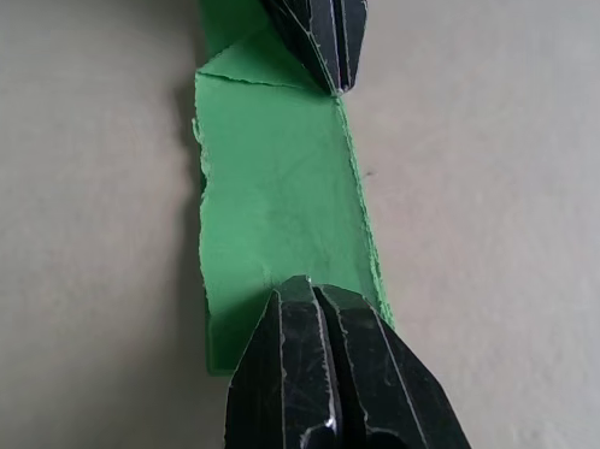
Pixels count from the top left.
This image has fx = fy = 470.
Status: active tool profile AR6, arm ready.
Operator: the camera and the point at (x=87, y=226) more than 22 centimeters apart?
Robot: No.
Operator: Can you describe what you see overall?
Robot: A green strip with rough, torn-looking edges lies on a plain greyish-beige surface, with a crease or fold near its upper end. A black, pointed gripper tip reaches in from the bottom of the view, and another black pointed tip comes in from the top, touching or overlapping the strip's upper right edge.
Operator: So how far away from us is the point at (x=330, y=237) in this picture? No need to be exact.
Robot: 11 centimeters.
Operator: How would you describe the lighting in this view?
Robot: Dim and soft
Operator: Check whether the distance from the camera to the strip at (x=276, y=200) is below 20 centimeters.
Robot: Yes.
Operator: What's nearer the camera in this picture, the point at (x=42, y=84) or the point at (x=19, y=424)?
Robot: The point at (x=19, y=424).
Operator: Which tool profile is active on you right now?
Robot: AR6
